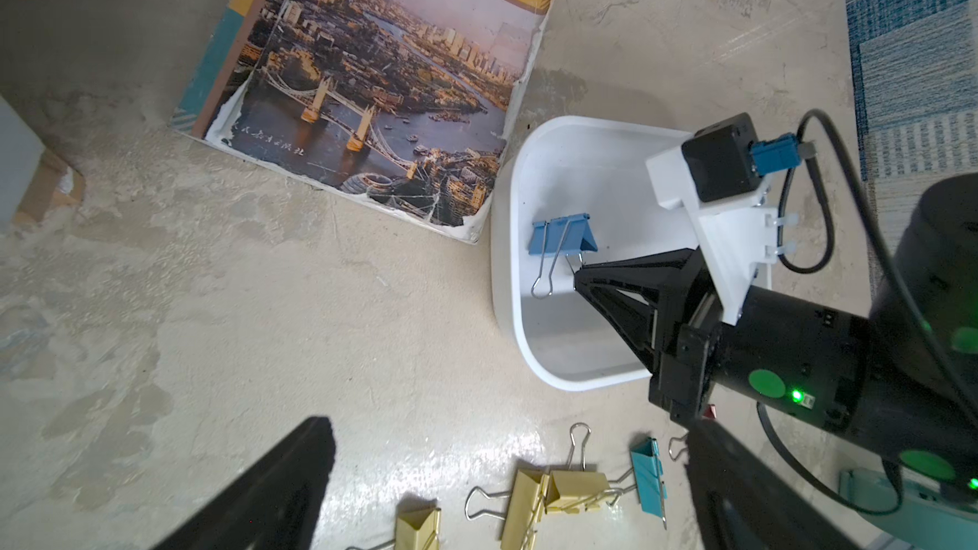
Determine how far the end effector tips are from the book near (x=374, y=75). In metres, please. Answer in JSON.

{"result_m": 0.215}

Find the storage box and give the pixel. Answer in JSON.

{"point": [501, 278]}

